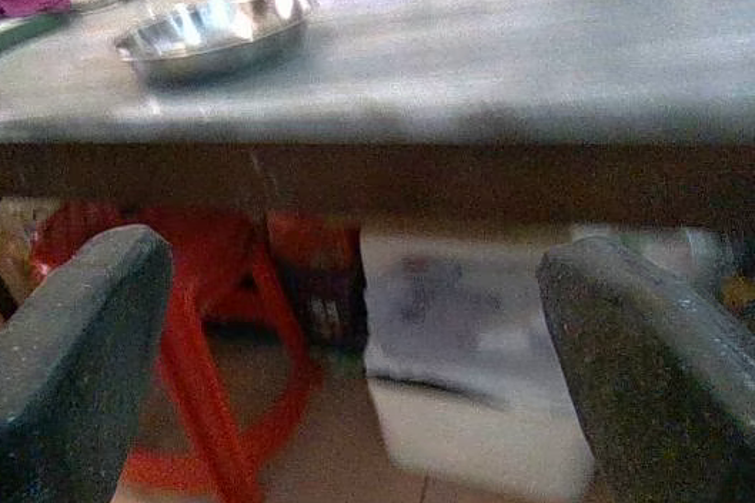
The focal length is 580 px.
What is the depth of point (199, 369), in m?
0.77
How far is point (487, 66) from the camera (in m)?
0.34
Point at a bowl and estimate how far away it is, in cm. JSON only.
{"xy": [216, 30], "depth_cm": 47.7}
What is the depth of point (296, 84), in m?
0.37
